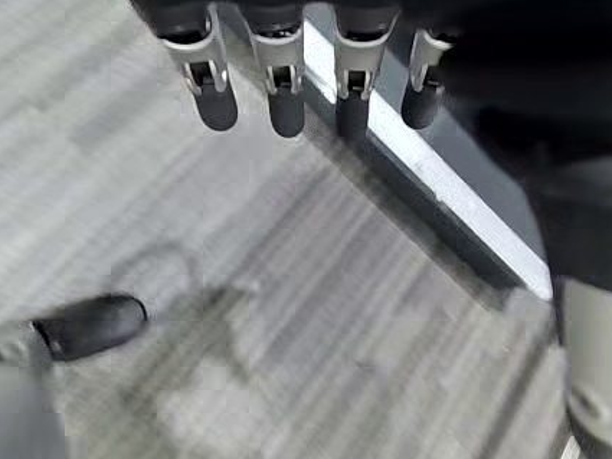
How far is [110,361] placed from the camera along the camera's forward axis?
55.3 cm

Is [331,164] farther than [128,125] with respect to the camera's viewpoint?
Yes

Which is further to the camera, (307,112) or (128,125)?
(307,112)

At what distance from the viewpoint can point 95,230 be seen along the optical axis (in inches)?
22.75

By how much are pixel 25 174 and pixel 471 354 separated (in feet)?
2.172

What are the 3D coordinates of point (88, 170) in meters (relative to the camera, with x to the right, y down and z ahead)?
(-0.268, -0.074, 0.590)

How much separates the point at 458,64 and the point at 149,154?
60.3cm

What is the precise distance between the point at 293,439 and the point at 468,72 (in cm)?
61.0

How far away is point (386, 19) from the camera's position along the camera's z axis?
12.7 cm

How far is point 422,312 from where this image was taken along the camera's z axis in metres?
0.685

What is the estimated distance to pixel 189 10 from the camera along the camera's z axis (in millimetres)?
106

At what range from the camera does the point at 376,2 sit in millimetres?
80

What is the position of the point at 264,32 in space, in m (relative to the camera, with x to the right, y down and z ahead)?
(-0.013, -0.065, 0.151)

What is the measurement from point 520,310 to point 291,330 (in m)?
0.407

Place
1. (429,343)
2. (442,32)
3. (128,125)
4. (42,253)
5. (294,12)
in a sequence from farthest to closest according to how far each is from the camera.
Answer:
(429,343) > (128,125) > (42,253) > (294,12) > (442,32)

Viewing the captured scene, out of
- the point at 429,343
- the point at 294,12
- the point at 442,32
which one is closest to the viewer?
the point at 442,32

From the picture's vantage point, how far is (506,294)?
0.739m

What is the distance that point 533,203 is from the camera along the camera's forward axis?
0.061 m

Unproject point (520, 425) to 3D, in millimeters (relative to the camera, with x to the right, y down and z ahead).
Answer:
(345, 315, 693)

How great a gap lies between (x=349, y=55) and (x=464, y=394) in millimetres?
657

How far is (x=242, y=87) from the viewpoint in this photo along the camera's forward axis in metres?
0.675

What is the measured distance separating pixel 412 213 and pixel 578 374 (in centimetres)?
66.2
